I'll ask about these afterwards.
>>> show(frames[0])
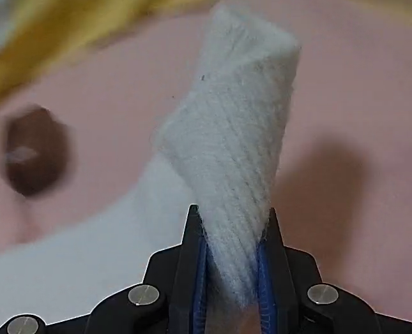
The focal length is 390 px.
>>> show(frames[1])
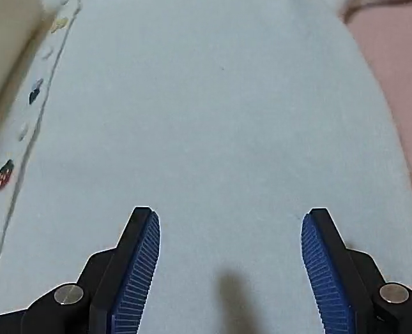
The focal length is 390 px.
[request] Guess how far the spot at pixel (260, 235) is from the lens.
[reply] Approx. 16.2 cm
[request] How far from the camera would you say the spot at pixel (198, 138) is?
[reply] Approx. 20.2 cm
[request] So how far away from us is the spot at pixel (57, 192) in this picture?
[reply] Approx. 22.9 cm
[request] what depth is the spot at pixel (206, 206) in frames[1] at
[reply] Approx. 18.1 cm
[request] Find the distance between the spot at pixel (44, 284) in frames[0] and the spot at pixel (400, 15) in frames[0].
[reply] Approx. 31.9 cm
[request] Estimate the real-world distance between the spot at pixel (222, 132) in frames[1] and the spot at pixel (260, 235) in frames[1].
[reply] Approx. 6.0 cm
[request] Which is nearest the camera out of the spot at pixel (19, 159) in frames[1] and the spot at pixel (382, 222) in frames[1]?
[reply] The spot at pixel (382, 222) in frames[1]
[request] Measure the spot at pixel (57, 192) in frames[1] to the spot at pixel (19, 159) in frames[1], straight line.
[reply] Approx. 5.8 cm
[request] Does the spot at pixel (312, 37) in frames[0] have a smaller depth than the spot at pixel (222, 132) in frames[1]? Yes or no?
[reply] No
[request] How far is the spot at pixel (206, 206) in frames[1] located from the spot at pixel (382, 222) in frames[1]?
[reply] Approx. 8.0 cm
